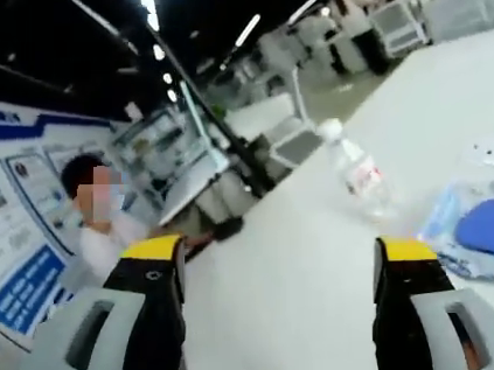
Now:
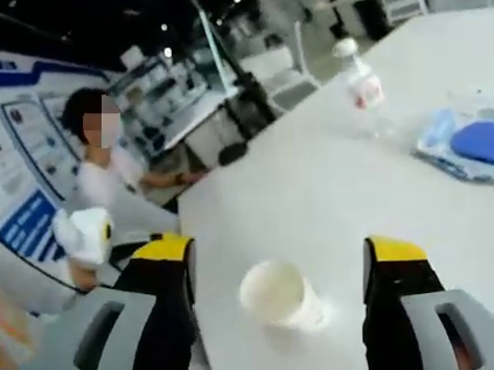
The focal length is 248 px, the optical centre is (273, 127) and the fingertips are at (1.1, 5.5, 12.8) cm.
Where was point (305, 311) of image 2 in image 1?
out of view
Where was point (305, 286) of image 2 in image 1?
out of view
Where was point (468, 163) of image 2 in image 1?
[474, 258]
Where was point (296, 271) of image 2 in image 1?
out of view
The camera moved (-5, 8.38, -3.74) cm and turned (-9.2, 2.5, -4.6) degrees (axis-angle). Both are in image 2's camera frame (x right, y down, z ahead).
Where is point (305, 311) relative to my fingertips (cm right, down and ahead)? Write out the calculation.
Match in image 1: out of view, so can't triangulate
Depth ≈ 16.3 cm
Right of the camera ≈ 2.6 cm
Down from the camera ≈ 15.3 cm
Offset = (right, down, depth) - fingertips = (2.6, 15.3, 16.3) - (1.1, 5.5, 12.8) = (1.5, 9.8, 3.5) cm
Is that point where the fingertips would close? no
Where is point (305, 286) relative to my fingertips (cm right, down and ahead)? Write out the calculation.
Match in image 1: out of view, so can't triangulate
Depth ≈ 17.1 cm
Right of the camera ≈ 2.6 cm
Down from the camera ≈ 13.0 cm
Offset = (right, down, depth) - fingertips = (2.6, 13.0, 17.1) - (1.1, 5.5, 12.8) = (1.5, 7.5, 4.3) cm
Is that point where the fingertips would close? no
